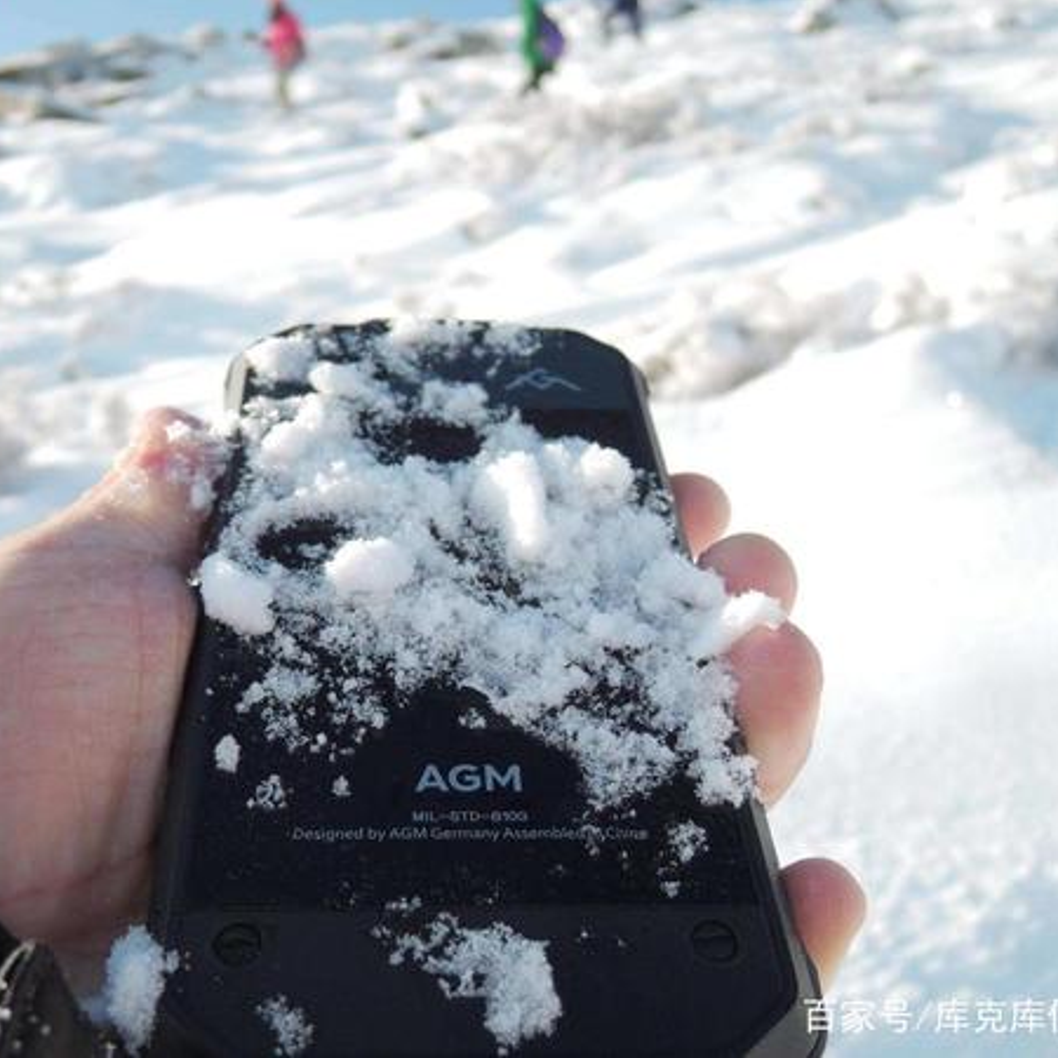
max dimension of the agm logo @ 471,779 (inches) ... 0.6
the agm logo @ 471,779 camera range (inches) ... 8.9
